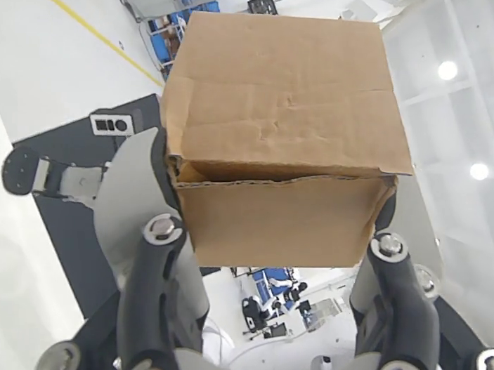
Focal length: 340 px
check: width of the carton < 6 inches? Return JSON.
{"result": true}

The carton — depth? (in inches) Return JSON.
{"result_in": 4.2}

